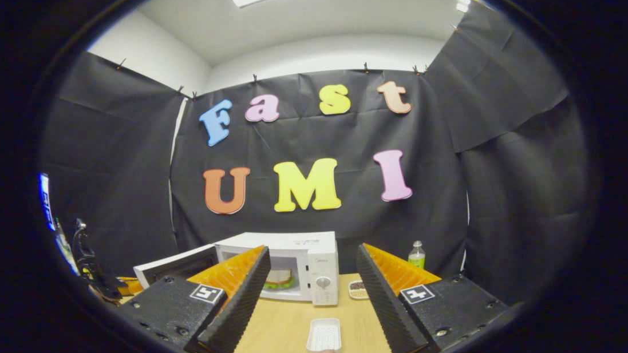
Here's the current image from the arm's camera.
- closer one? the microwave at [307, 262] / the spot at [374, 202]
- The microwave at [307, 262].
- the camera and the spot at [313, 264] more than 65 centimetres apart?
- Nope.
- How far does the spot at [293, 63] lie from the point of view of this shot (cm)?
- 149.6 centimetres.
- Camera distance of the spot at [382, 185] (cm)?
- 88.5 centimetres.
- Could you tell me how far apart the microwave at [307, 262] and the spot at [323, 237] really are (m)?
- 0.179 metres.
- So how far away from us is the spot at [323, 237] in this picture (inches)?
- 26.3 inches.
